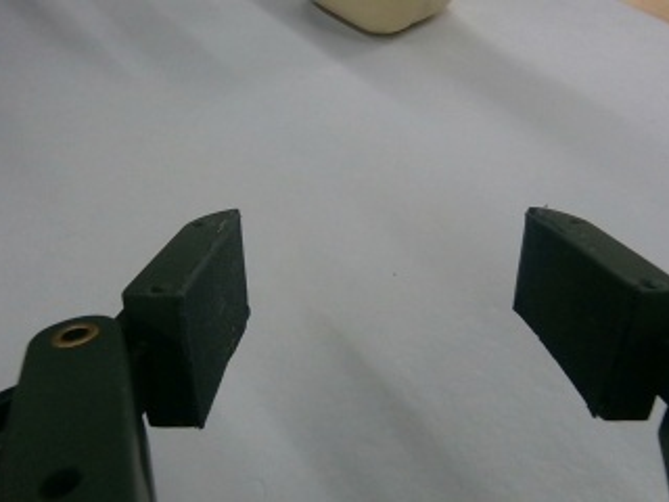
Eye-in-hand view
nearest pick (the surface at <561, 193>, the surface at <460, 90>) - the surface at <561, 193>
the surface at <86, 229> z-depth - 187 millimeters
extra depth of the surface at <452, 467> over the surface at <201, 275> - 59 millimeters
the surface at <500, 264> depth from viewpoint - 184 millimeters
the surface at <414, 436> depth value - 143 millimeters
